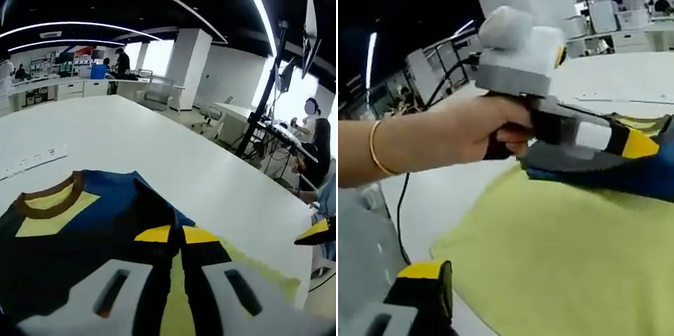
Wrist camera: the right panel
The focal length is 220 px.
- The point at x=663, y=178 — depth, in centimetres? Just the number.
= 23.3
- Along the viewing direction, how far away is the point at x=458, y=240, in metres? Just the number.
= 0.338
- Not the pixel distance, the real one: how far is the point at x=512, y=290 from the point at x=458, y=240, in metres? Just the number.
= 0.139
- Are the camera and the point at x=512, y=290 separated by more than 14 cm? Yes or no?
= yes
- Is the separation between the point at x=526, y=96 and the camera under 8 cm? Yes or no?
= no
